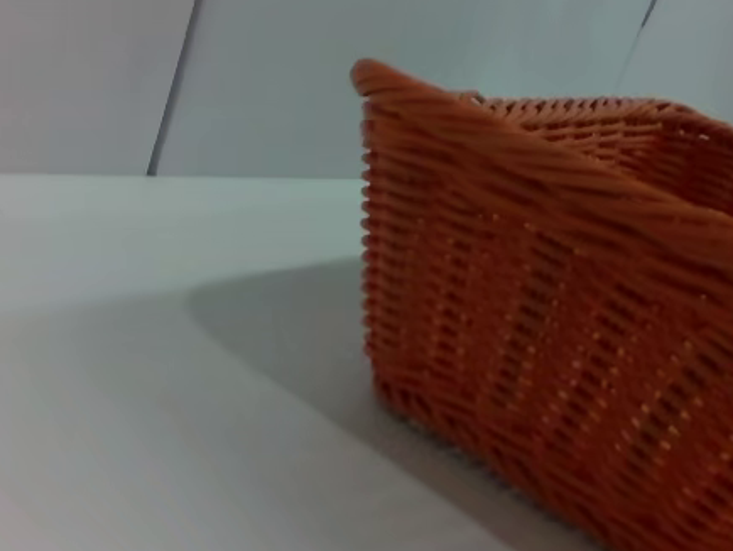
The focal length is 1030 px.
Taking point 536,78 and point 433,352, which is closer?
point 433,352

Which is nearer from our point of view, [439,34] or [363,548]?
[363,548]

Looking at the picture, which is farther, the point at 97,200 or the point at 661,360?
the point at 97,200

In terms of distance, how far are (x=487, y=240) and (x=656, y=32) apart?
53.1 cm

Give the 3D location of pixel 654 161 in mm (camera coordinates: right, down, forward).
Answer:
(180, -72, 644)

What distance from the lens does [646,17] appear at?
0.819m

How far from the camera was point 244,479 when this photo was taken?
14.76 inches

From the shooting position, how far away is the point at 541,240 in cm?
36.2

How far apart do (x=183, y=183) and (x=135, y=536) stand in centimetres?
32.3

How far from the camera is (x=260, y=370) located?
17.73 inches

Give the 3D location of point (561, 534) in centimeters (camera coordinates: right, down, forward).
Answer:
(7.7, 10.3, 41.5)

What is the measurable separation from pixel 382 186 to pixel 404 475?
11.6 cm

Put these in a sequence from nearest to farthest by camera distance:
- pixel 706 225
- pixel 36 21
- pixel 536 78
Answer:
1. pixel 706 225
2. pixel 36 21
3. pixel 536 78

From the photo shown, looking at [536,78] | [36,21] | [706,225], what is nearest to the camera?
[706,225]

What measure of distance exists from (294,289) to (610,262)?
0.741ft

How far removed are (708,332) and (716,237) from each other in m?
0.035

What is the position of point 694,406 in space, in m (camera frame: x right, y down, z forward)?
(0.111, 0.044, 0.352)

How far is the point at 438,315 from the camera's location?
41.2 cm

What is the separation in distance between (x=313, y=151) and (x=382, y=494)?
324mm

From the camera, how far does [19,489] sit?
1.085 ft

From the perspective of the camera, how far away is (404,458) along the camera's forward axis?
42.6cm

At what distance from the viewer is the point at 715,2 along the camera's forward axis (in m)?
0.868

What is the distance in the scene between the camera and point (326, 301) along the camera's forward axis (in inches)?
21.18
